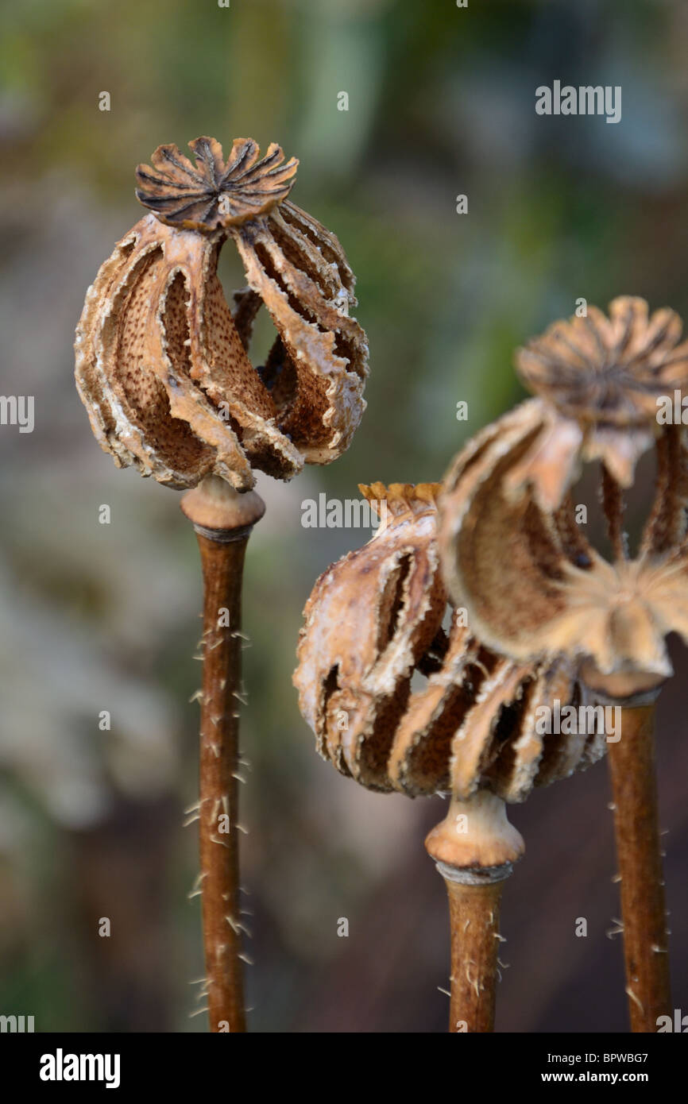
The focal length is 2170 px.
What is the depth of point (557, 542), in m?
0.167
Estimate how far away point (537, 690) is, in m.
0.175
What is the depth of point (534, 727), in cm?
17.5
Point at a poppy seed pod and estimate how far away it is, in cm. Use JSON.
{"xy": [201, 347], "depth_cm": 19.8}
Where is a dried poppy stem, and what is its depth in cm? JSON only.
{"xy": [221, 736], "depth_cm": 21.4}
